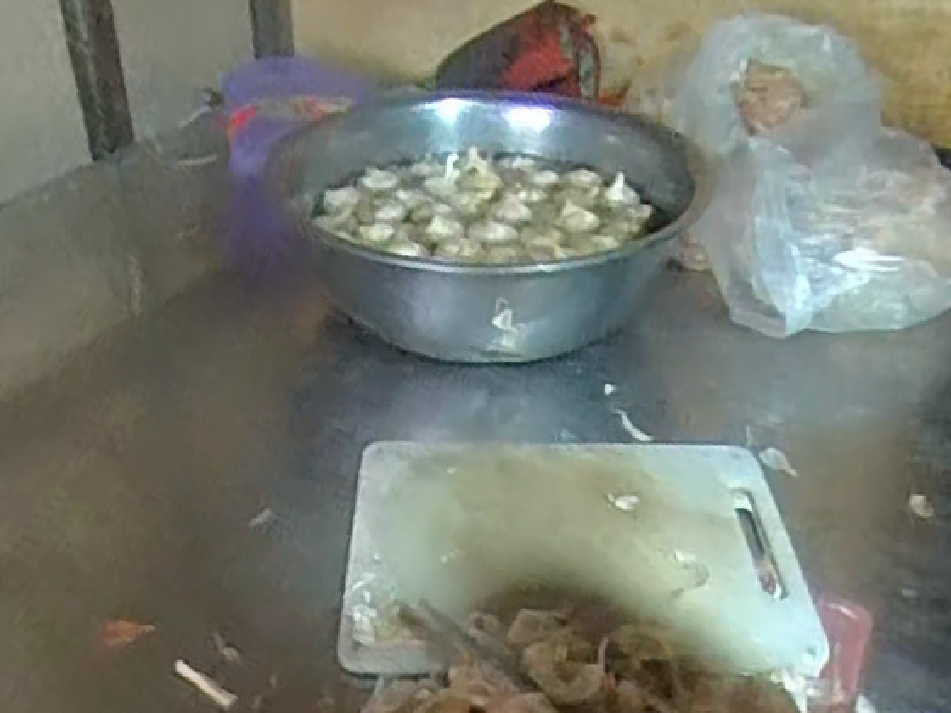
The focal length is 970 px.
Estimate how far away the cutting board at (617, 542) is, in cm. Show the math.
Endpoints: (345, 558), (799, 561)
Physical size ≈ 35.8 cm
Apparent size = √((799 − 345)² + (561 − 558)²) = 454 px
Distance = focal length × physical size ÷ apparent size = 970 × 35.8 ÷ 454 = 76.5 cm
